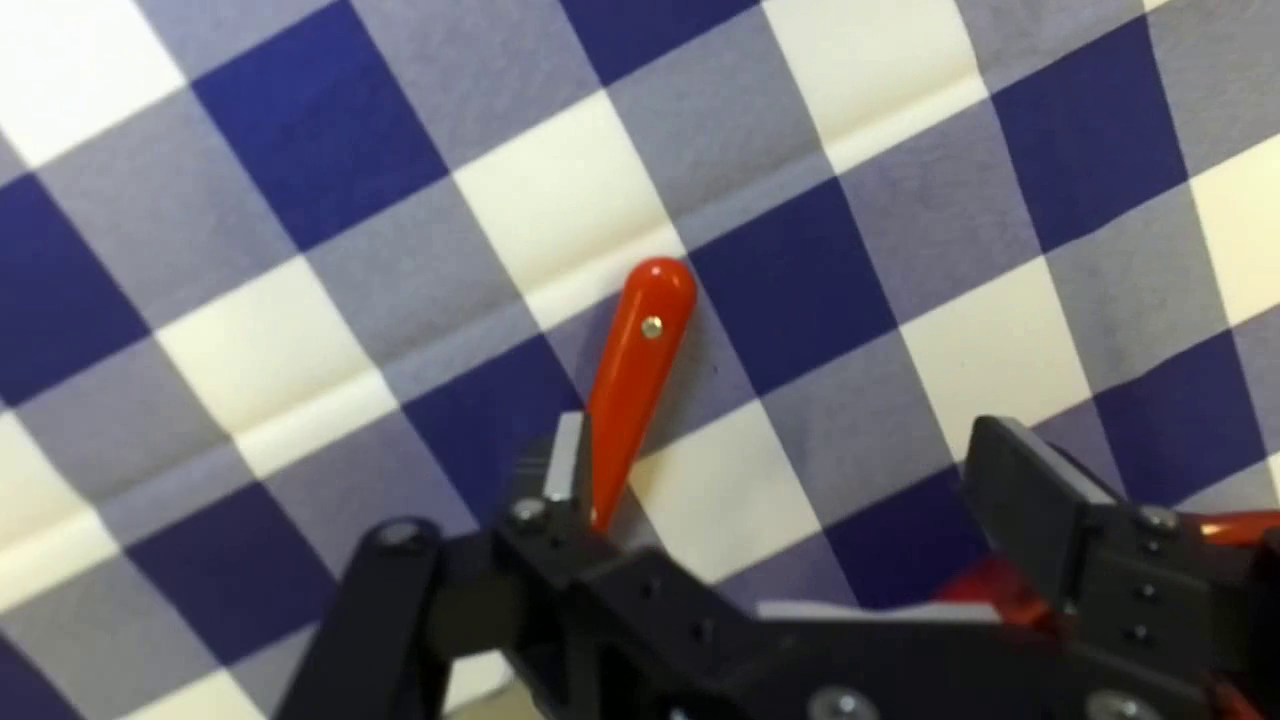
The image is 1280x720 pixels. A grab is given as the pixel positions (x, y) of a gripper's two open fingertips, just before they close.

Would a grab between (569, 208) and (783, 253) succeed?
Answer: No

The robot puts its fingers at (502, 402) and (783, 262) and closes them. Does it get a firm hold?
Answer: Yes

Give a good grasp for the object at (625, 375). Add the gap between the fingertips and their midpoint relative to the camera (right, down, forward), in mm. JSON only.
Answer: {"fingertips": [[553, 349], [700, 397]], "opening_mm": 39, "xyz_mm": [-3, 3, 184]}

